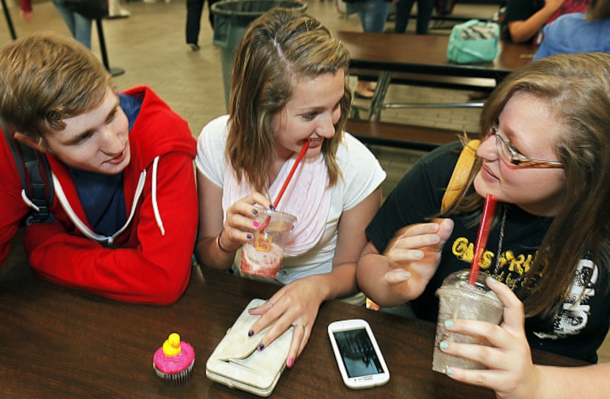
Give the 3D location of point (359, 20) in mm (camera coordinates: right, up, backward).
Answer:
(876, 2897, -7492)

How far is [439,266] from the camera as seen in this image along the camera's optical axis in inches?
46.4

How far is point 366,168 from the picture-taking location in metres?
1.29

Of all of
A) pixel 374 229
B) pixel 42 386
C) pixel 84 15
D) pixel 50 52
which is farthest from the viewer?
pixel 84 15

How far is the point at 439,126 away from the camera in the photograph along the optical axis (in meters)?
4.16

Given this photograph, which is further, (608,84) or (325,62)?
(325,62)

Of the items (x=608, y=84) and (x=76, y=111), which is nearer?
(x=608, y=84)

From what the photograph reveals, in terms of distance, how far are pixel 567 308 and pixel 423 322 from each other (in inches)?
13.3

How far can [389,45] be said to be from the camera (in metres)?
3.04

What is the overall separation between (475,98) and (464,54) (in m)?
2.10

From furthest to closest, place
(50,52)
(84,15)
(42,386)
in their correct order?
(84,15) → (50,52) → (42,386)

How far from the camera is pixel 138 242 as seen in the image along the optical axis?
1327mm

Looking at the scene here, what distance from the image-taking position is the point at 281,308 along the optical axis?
38.7 inches

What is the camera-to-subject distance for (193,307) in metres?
1.04

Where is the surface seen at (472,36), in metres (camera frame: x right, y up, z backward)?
(0.97, 0.94, -2.67)

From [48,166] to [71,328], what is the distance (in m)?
0.42

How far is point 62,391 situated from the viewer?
85 centimetres

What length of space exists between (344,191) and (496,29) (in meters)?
2.06

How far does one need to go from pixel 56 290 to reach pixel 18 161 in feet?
1.08

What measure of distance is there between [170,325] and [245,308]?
6.5 inches

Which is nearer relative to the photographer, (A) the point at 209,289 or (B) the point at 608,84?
(B) the point at 608,84

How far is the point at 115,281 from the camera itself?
1059 millimetres

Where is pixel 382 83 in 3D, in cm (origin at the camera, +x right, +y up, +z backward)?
(54, 80, -320)
